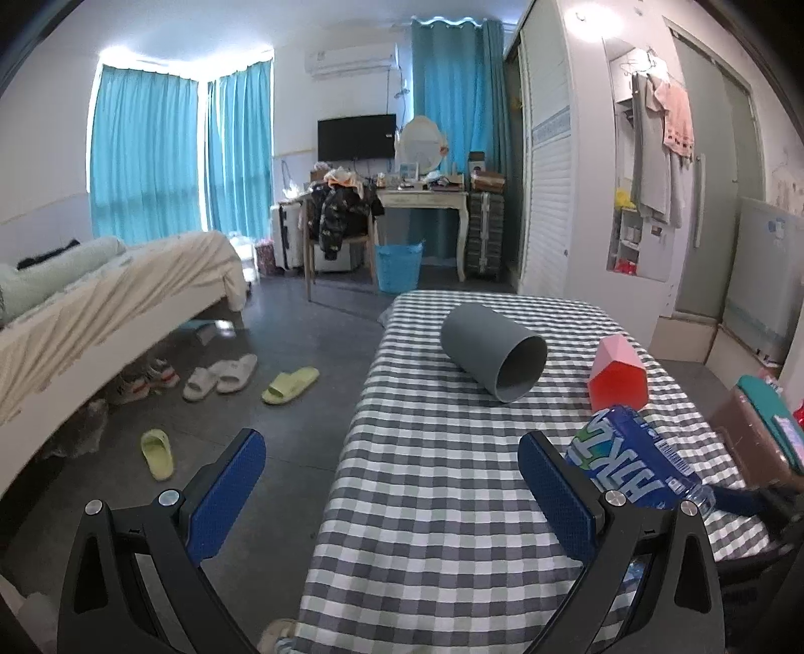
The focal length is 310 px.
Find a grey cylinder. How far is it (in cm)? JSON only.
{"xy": [501, 352], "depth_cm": 25.3}
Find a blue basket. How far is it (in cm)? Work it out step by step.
Position in the image: (397, 262)
Opposite edges: (377, 270), (420, 267)
Span in the image = √((420 − 377)² + (270 − 267)²) = 43 px
Actual span ≈ 29.1 cm
Depth = focal length × actual span / span in the image = 310 × 29.1 / 43 = 209.8 cm
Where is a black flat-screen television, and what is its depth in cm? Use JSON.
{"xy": [361, 137], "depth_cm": 229.3}
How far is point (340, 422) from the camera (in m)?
0.99
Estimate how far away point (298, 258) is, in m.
2.60
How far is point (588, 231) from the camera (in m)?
1.04
